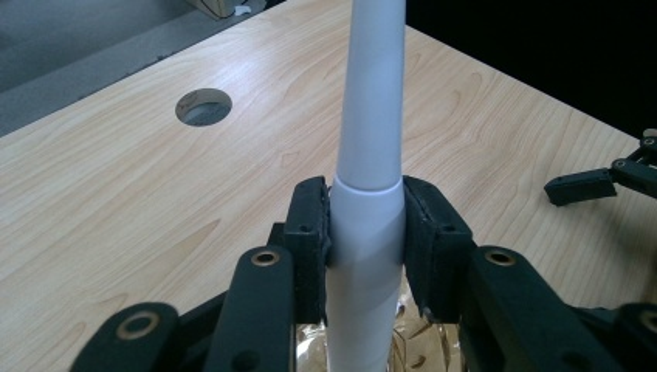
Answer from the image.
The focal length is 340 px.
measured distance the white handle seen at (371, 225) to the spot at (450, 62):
32.8 centimeters.
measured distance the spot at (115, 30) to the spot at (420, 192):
167.1 centimeters.
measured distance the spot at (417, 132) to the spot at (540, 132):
11.5 centimeters.
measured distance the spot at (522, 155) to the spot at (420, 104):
10.0 centimeters.
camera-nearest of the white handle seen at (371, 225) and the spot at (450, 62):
The white handle seen at (371, 225).
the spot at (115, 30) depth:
135.4 centimeters.
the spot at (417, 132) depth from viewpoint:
29.8 centimeters.
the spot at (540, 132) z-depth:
30.5 centimeters.
